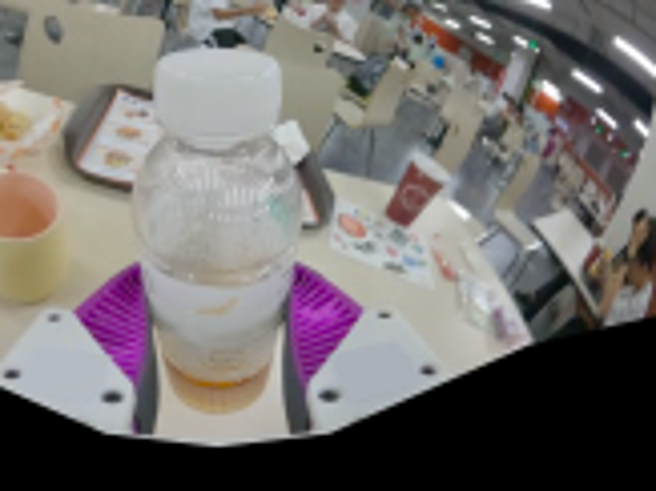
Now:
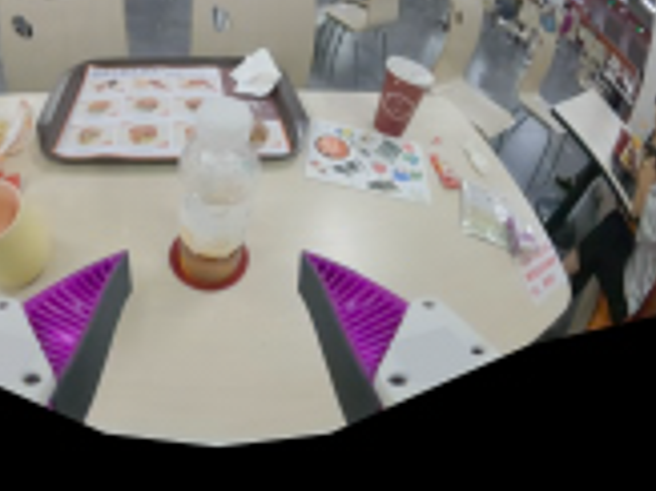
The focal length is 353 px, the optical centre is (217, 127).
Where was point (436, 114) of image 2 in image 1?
[436, 213]
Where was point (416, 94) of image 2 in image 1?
[433, 189]
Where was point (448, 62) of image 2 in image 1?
hidden
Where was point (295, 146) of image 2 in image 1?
[323, 218]
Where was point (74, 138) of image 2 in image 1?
[100, 157]
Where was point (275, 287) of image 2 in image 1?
hidden
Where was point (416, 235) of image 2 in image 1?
[423, 314]
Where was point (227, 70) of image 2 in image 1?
hidden
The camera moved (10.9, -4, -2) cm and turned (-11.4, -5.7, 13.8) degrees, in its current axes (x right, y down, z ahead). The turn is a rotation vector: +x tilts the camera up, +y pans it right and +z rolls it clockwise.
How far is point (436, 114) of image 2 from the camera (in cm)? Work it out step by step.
Same point in image 1: (436, 213)
Lens distortion: too large to triangulate
Depth ≈ 65.8 cm
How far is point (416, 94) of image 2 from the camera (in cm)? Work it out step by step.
Same point in image 1: (433, 189)
Lens distortion: too large to triangulate
Depth ≈ 51.8 cm
